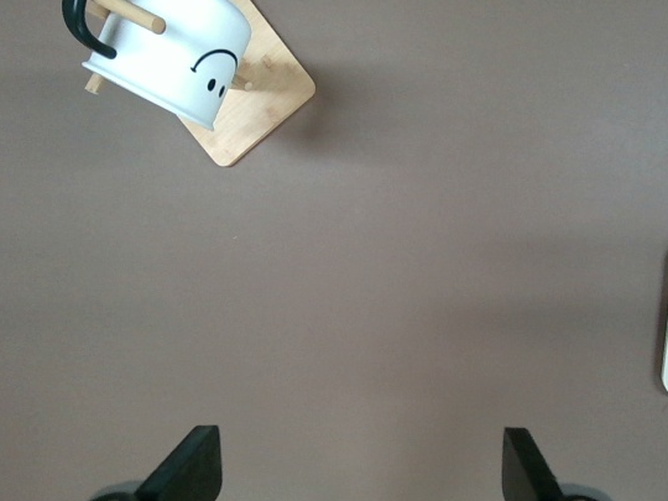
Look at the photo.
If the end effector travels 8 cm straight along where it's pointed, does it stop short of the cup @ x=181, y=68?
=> Yes.
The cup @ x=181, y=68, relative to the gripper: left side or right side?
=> Left.
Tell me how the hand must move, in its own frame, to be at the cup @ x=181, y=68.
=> 13.5 cm to the left; 18.7 cm up; 17.9 cm forward.
